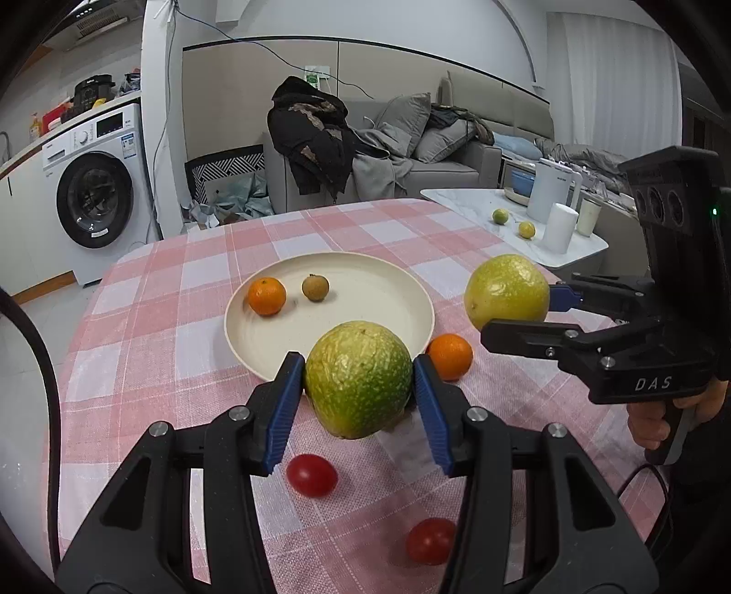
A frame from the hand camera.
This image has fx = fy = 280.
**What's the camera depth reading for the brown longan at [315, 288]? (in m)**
~0.287 metres.

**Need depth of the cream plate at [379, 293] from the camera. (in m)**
~0.311 metres.

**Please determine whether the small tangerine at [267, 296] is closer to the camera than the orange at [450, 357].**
Nope.

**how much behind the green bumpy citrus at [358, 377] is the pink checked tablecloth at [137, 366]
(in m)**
~0.104 metres.

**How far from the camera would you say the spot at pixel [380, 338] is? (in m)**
~0.113 metres.

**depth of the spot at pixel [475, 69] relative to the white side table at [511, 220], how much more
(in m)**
~1.022 metres.

